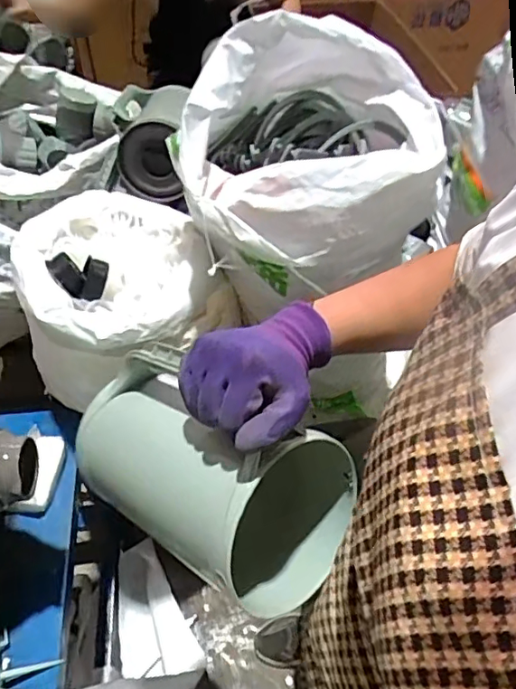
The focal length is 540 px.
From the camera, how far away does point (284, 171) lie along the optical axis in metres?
0.64

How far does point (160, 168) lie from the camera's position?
3.541ft

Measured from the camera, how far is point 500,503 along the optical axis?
254 mm

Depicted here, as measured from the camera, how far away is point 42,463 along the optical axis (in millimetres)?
935

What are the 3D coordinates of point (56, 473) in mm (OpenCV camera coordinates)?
(-348, 222, 931)

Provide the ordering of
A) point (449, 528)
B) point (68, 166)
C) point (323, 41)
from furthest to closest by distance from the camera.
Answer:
point (68, 166)
point (323, 41)
point (449, 528)

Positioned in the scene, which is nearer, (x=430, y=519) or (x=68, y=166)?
(x=430, y=519)

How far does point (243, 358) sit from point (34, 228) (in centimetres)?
63.1

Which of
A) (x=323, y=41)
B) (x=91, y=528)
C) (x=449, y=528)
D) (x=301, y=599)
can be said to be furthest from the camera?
(x=91, y=528)

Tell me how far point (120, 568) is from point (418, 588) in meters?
1.18

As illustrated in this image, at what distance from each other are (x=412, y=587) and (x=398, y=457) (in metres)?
0.07

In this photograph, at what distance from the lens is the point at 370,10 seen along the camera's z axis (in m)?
1.97

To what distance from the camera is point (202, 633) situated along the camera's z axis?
4.183ft

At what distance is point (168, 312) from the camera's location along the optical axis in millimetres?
787

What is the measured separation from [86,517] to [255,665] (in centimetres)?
57.1

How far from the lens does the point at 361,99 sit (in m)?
0.83

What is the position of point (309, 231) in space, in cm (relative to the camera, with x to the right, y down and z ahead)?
(6.4, -14.2, 67.0)

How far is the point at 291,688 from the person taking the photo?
1.22 meters

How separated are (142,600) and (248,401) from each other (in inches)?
42.80

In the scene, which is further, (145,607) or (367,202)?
(145,607)

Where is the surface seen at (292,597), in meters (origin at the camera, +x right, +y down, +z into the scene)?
(0.030, 0.224, 0.477)

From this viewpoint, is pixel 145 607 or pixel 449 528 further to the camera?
pixel 145 607

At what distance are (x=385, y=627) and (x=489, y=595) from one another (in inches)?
2.69
